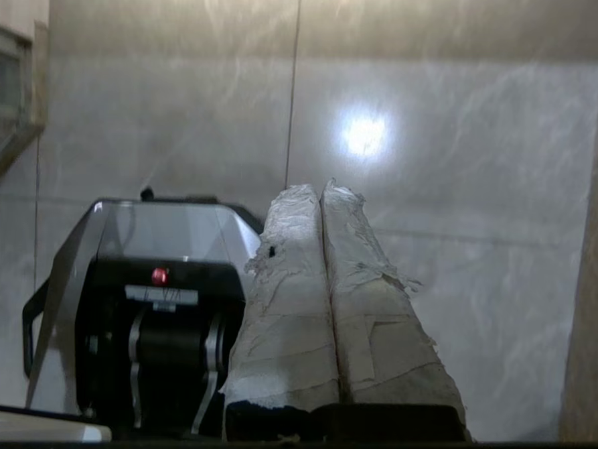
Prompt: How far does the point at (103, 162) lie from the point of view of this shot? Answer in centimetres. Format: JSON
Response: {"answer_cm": 87.8}

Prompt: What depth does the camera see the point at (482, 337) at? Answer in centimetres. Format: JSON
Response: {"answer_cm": 78.7}

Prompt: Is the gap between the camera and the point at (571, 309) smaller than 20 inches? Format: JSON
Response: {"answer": false}

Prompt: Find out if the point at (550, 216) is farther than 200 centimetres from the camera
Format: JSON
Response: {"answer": false}

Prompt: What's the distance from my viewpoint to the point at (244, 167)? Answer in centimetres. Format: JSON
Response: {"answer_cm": 83.0}

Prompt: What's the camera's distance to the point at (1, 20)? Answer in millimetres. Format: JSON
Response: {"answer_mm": 760}

